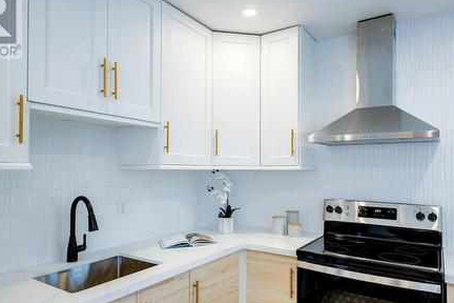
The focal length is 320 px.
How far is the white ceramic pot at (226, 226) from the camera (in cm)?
235.5
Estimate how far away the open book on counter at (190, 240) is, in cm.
199.6
